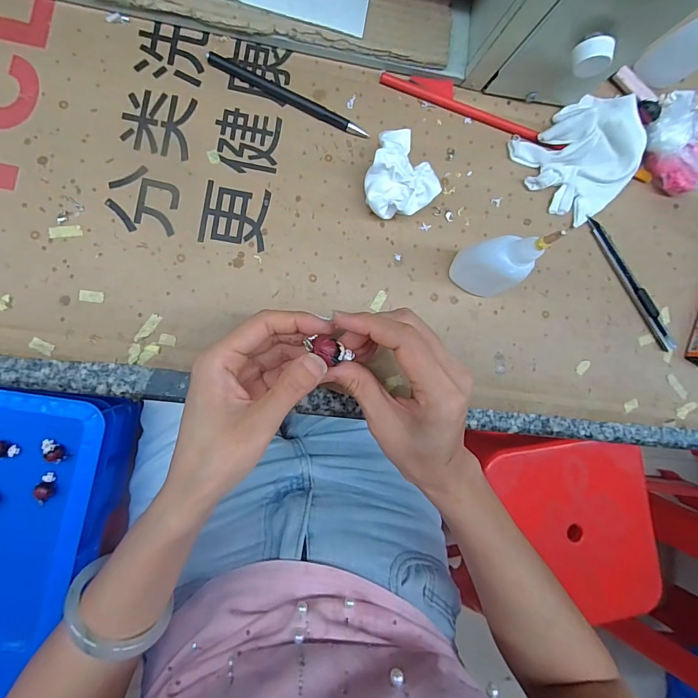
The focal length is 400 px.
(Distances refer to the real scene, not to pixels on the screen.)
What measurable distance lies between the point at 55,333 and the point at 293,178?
0.680 ft

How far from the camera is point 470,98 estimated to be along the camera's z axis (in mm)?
336

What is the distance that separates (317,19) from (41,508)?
1.992ft

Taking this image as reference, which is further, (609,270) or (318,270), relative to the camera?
(609,270)

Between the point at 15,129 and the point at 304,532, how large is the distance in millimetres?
385

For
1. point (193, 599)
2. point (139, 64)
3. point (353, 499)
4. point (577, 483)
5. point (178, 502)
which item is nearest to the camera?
point (178, 502)

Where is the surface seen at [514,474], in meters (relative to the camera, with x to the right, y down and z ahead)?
(0.247, 0.184, 0.637)

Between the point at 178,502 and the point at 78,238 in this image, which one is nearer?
the point at 178,502

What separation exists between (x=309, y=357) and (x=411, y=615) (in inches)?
9.59

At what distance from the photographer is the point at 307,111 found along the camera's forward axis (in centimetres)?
30.0

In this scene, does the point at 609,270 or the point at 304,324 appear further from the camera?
the point at 609,270

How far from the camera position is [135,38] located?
0.273m

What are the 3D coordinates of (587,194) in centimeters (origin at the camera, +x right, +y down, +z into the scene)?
(20.8, -13.8, 35.1)

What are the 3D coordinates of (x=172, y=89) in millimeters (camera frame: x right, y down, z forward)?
(-136, -200, 279)

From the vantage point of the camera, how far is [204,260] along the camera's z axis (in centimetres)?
28.4

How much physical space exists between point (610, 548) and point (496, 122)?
2.230ft

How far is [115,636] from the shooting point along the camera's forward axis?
0.814 feet

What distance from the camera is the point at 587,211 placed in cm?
35.5

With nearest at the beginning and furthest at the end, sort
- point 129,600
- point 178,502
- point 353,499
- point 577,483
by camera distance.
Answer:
point 178,502
point 129,600
point 353,499
point 577,483

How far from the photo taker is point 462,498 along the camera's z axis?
279 millimetres

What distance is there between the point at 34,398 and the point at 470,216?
1.414ft

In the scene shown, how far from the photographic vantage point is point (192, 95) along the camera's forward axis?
0.283 metres

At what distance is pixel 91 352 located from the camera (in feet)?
0.885
